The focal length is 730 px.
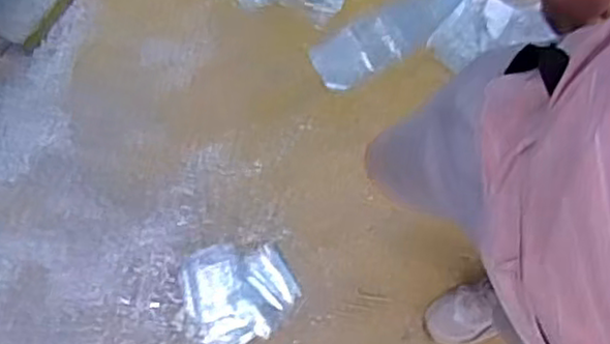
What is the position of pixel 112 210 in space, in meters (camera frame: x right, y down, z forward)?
(-0.397, 0.080, 1.538)

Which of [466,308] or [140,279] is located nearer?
[466,308]

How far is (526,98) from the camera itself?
22.81 inches

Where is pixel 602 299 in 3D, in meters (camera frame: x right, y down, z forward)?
(0.161, 0.069, 0.384)

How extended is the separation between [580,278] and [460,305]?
100.8cm

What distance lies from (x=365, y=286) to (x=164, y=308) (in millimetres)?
409

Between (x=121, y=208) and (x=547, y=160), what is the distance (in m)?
1.223

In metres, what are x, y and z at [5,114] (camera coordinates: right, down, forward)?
(-0.630, -0.122, 1.583)

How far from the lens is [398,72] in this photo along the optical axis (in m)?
1.514

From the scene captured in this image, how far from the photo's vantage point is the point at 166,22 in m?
1.575

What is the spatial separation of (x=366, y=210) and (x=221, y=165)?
321mm

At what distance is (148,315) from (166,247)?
0.141m

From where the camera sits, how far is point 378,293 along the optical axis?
145.7cm

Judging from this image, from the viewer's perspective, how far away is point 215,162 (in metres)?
1.534

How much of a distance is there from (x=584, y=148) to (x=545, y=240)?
0.062 meters

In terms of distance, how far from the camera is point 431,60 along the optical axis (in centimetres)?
150.8

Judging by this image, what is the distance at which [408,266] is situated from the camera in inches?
57.07

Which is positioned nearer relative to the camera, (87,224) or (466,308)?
(466,308)

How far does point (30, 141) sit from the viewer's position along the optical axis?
1.572 metres

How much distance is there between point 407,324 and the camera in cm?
144.4
